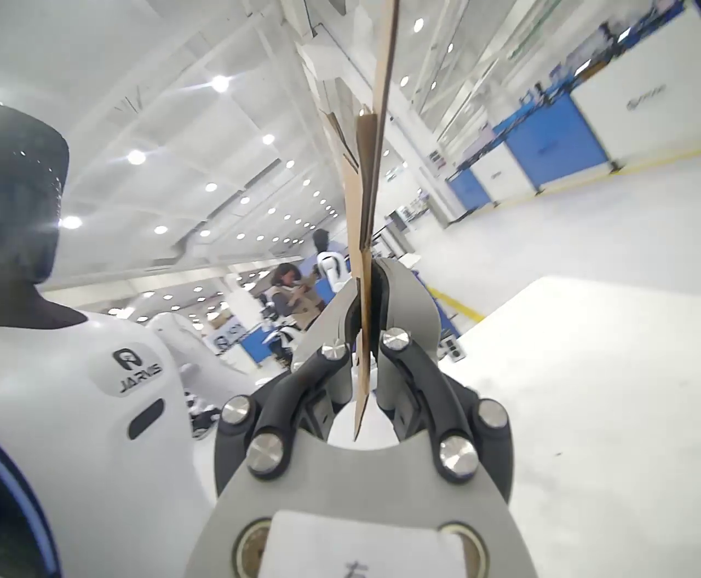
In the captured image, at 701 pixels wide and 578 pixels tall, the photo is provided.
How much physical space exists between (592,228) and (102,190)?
5754 millimetres

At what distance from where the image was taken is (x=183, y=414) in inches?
14.59

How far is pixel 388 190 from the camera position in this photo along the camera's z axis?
664.8 centimetres

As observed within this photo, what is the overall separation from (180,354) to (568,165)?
5035mm

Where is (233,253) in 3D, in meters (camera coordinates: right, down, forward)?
(-3.146, -0.665, 6.504)

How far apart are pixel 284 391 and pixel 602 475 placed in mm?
491

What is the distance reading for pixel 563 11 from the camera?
3267 millimetres

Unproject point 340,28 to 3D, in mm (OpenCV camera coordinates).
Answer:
(-263, -3430, 3404)

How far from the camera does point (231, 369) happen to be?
0.568m

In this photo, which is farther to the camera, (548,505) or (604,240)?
(604,240)

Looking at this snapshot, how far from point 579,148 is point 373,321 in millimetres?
4785

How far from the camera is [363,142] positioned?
85 mm

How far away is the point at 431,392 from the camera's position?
0.236ft

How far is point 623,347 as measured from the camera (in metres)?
0.471

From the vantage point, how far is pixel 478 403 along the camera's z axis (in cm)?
7.4

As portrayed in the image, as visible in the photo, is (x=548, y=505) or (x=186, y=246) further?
(x=186, y=246)

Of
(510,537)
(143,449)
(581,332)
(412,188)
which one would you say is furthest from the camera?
(412,188)
